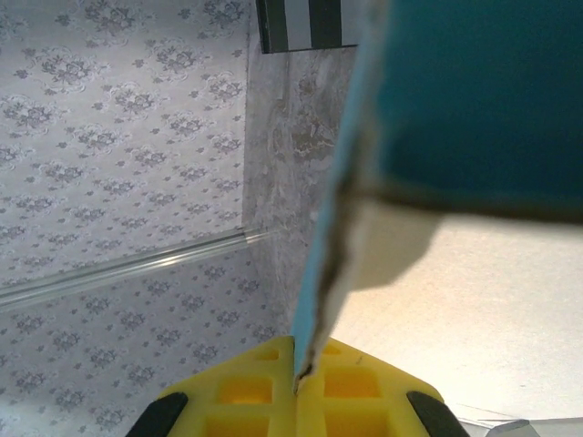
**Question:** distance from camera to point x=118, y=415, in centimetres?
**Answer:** 66.6 cm or so.

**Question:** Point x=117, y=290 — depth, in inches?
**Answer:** Somewhere near 31.2 in.

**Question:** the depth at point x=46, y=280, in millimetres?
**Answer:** The depth is 752 mm.

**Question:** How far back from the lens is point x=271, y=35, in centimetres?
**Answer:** Point x=271, y=35 sits about 28.0 cm away.

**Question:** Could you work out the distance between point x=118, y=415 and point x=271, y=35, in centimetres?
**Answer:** Just about 71.8 cm.

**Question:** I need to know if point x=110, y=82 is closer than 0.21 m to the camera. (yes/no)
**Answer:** No

